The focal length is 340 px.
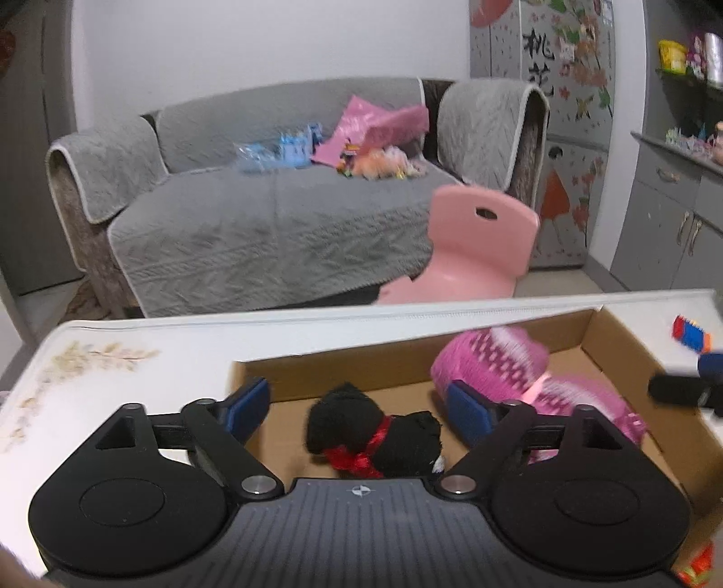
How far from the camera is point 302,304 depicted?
3.434 feet

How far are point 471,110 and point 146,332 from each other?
102.3 centimetres

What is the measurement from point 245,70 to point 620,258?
1785 mm

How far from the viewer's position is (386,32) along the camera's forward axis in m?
1.123

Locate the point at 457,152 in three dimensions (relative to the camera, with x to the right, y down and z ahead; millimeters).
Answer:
(328, -521, 1029)

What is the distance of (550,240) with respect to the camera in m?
1.218

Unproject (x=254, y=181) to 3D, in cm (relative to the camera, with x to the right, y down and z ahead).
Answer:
(-35.2, -41.6, 103.3)

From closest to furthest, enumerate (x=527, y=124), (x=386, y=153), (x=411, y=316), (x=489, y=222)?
(x=411, y=316) < (x=489, y=222) < (x=527, y=124) < (x=386, y=153)

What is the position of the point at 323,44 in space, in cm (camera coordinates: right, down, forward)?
(-15.9, -113.5, 113.7)

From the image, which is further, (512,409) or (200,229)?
(200,229)

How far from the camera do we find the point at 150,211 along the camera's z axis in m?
0.915

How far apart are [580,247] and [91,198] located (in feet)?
6.222

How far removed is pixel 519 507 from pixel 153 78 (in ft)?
5.951

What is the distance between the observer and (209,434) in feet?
0.255

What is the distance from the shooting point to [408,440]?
0.166 meters

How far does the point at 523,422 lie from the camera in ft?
0.275

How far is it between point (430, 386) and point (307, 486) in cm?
20.5

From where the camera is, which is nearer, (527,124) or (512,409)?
(512,409)

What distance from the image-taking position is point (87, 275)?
0.939 m

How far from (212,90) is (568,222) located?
1653 millimetres

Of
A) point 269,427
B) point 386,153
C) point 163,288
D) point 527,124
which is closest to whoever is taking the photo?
point 269,427

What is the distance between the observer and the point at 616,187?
1021mm

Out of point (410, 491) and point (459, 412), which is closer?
point (410, 491)
